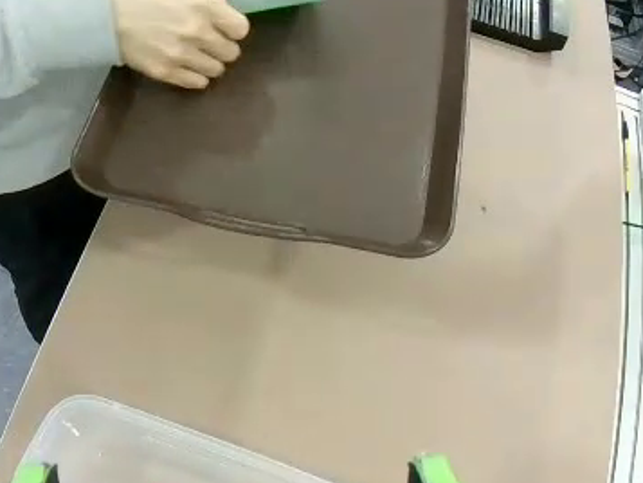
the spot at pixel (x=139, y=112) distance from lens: 53.5 cm
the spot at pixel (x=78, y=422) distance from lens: 49.5 cm
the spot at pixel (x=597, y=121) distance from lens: 83.4 cm
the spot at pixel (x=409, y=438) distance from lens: 60.0 cm
